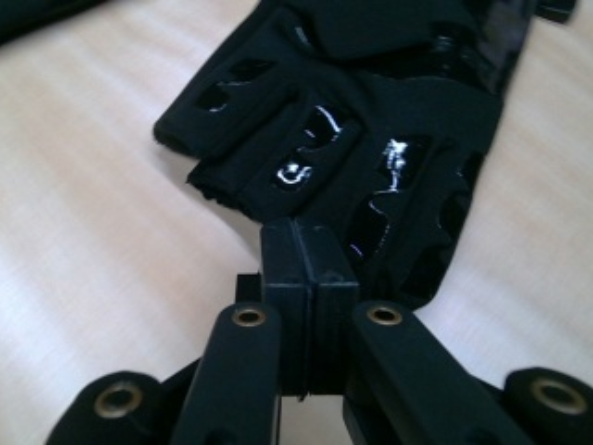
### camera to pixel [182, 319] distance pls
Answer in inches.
~4.4 in

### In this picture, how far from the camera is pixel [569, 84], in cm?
~16.0 cm

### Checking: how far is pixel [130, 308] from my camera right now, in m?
~0.110 m

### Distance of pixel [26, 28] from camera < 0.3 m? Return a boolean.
True

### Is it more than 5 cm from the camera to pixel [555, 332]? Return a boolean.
True

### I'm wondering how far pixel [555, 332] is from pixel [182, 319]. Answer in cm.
~10.7 cm

